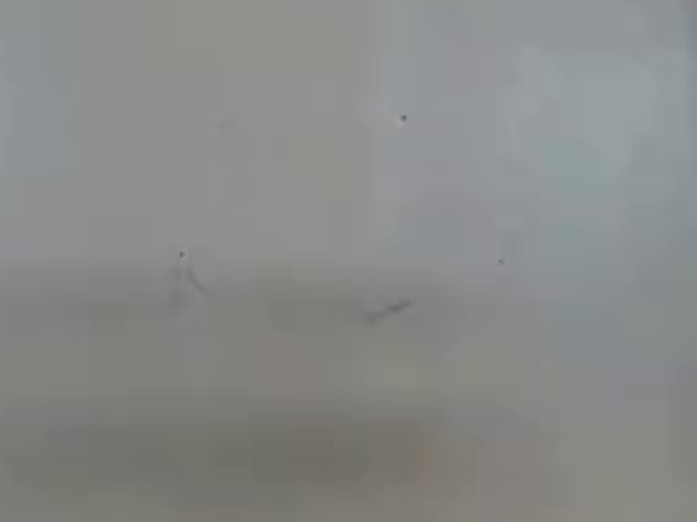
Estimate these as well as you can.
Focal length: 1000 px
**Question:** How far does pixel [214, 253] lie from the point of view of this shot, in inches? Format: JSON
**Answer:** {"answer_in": 24.0}

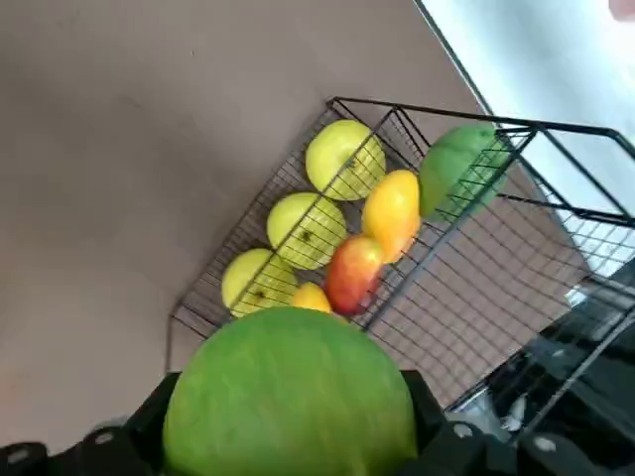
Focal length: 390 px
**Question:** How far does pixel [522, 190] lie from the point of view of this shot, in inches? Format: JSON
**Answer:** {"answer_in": 25.6}

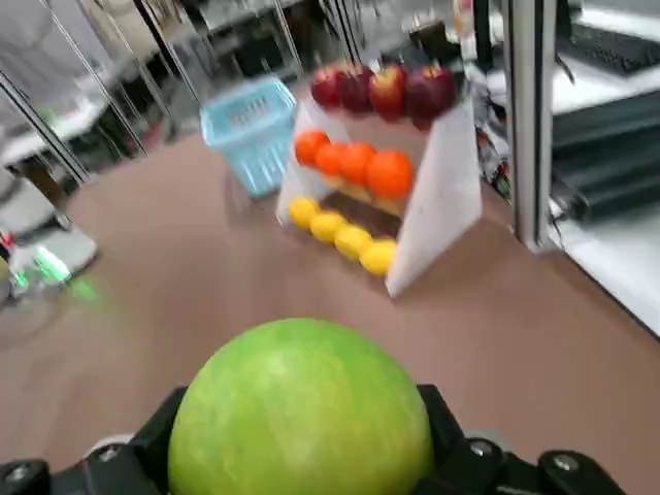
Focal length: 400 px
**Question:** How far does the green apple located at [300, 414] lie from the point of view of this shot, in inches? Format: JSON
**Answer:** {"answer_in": 3.8}

